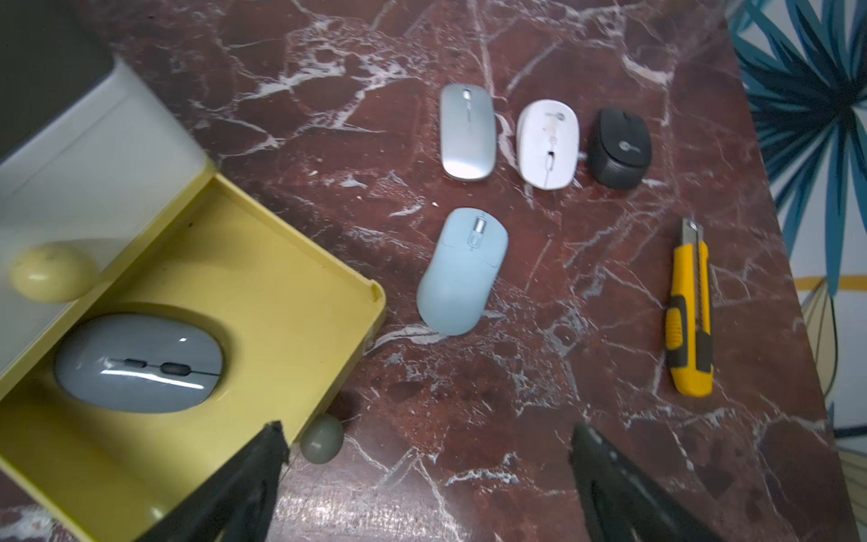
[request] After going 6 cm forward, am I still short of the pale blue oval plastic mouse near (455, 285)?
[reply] yep
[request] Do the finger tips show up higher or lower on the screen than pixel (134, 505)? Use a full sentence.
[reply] In the image, the finger tips appear higher than pixel (134, 505).
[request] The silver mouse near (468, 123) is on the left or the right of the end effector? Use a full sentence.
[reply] The lateral correction needed for the silver mouse near (468, 123) is to the right.
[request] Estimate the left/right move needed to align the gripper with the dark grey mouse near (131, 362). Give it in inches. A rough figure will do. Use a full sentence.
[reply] The side-to-side move that centers the gripper on the dark grey mouse near (131, 362) is 8 in left.
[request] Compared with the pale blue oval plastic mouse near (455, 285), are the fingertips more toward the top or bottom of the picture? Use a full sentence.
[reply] The fingertips are closer to the bottom edge than the pale blue oval plastic mouse near (455, 285).
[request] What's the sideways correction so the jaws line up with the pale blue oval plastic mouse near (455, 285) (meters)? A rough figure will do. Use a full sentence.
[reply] The side-to-side move that centers the gripper on the pale blue oval plastic mouse near (455, 285) is 0.02 m right.
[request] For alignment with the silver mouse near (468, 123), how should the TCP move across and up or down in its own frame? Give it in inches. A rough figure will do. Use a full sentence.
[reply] To center the silver mouse near (468, 123) on the tool axis, the gripper moves 2 in right and 3 in up.
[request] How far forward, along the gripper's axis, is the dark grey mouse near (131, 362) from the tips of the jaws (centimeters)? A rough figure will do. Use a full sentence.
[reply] Along the gripper's pointing direction, the dark grey mouse near (131, 362) lies ahead of the fingertips by 9 cm.
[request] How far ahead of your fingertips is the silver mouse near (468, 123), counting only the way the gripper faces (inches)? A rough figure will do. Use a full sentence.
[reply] The gripper's remaining advance to be level with the silver mouse near (468, 123) is 11 in.
